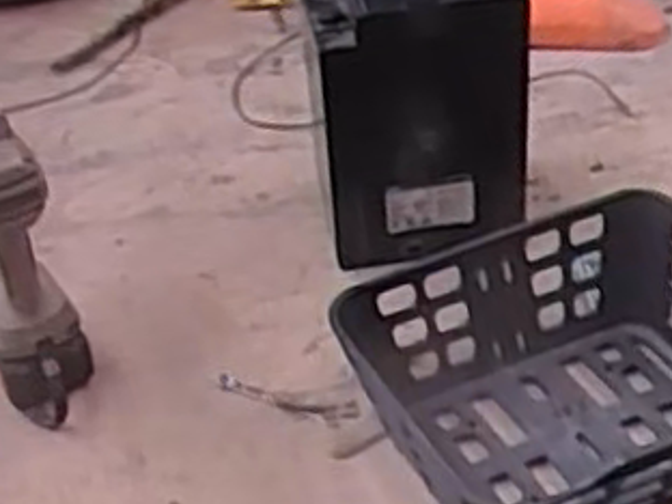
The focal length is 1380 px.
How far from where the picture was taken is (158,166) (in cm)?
144.9

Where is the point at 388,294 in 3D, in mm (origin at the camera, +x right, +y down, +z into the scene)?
(42, 34, 1102)

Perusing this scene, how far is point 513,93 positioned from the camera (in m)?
1.19

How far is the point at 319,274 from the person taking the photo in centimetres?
128.8

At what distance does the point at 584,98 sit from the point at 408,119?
1.346 feet

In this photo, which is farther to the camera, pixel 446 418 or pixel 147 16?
pixel 147 16

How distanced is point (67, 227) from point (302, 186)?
0.24m

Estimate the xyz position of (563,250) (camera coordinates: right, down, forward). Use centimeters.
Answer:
(19.4, -0.1, 118.5)

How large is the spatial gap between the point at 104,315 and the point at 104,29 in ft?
1.59

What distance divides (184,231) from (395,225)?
0.22 m

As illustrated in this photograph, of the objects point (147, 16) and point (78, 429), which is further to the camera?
point (147, 16)

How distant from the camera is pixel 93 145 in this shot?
1.48m

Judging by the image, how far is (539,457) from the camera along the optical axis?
109.9 cm

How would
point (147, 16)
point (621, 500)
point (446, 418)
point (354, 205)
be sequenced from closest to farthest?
point (621, 500), point (446, 418), point (354, 205), point (147, 16)

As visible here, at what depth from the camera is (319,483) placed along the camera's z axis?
3.579 ft

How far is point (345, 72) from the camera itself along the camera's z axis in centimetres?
117.4

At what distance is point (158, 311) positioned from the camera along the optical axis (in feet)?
4.19

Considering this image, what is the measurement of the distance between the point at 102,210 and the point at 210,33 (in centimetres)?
34.0

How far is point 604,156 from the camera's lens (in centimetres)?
145.2

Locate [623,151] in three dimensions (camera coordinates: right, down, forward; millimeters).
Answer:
(302, -105, 1461)

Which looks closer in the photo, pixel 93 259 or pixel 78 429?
pixel 78 429

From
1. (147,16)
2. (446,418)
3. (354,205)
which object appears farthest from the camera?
(147,16)

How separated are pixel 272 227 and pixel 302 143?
5.43 inches
